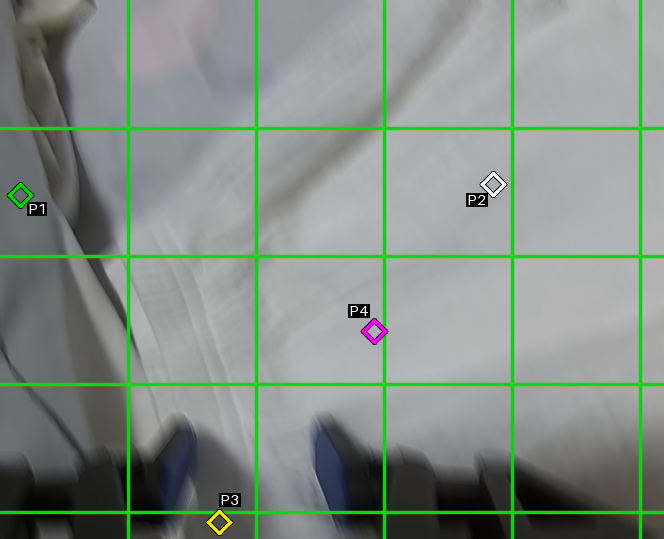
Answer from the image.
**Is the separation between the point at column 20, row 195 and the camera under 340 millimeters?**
yes

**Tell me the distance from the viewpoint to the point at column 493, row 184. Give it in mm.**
167 millimeters

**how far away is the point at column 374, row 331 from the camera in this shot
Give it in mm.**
166 millimeters

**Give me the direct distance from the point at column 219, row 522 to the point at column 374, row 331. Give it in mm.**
83 millimeters

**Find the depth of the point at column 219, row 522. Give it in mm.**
154 millimeters

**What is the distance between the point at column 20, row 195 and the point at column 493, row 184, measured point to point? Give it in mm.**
181 millimeters

